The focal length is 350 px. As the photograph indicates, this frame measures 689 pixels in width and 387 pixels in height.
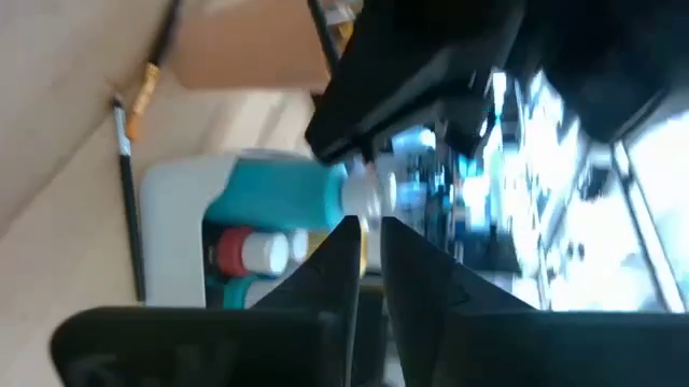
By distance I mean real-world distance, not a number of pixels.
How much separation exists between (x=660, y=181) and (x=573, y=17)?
3.326 m

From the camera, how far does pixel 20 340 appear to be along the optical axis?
7.06 inches

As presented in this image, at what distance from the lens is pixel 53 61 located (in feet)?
0.627

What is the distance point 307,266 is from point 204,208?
0.551 feet

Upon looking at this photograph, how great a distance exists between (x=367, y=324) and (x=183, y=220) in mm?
2405

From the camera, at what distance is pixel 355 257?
0.079 m

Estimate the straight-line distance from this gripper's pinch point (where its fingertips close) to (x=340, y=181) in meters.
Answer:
0.118

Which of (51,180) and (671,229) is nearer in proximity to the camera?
(51,180)

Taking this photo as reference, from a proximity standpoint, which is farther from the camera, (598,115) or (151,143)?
(151,143)

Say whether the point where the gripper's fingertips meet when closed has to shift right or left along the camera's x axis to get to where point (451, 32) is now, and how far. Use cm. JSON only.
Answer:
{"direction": "right", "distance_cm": 2.8}

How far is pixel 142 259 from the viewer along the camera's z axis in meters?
0.246

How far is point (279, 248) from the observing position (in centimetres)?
23.3

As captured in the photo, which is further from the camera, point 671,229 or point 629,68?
point 671,229

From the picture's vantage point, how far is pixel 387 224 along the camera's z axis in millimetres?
97

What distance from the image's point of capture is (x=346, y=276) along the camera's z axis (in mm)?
69

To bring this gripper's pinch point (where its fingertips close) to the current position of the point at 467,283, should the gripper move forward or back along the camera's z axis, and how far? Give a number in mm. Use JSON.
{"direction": "back", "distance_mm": 44}

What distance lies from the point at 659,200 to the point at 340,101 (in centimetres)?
335.4

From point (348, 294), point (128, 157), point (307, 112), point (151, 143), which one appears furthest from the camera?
point (307, 112)

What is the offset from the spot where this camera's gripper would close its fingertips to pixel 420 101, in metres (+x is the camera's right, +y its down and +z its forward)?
(0.022, -0.057, 0.034)

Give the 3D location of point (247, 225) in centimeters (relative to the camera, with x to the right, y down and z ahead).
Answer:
(-6.6, 2.1, 24.2)

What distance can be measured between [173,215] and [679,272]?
10.878 ft

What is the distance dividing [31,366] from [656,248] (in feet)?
11.014

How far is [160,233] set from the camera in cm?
23.7

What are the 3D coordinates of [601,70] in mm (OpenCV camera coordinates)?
(101, -49, 135)

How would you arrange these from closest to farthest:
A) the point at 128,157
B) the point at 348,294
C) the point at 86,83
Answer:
the point at 348,294
the point at 86,83
the point at 128,157

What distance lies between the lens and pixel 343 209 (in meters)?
0.225

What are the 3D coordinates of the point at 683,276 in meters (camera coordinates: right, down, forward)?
(2.362, 0.572, 2.395)
